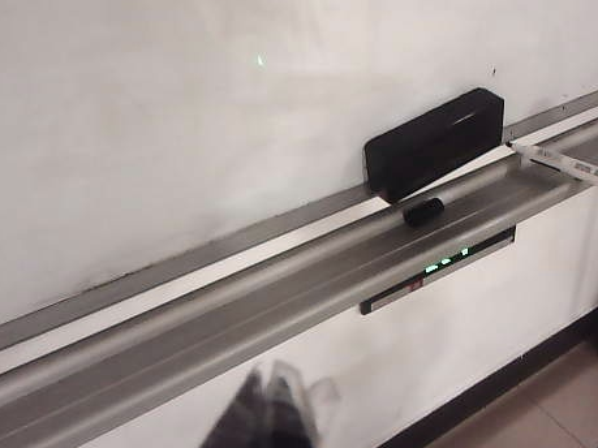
Find the distance between the tray seen at (x=283, y=293) and the camera.
=> Approx. 17.4 inches
How far would the fingers have to move in a straight line to touch the eraser seen at (x=434, y=145)?
=> Approx. 15.9 inches
How far the fingers are from the whiteboard seen at (x=218, y=0)?
=> Approx. 11.5 inches
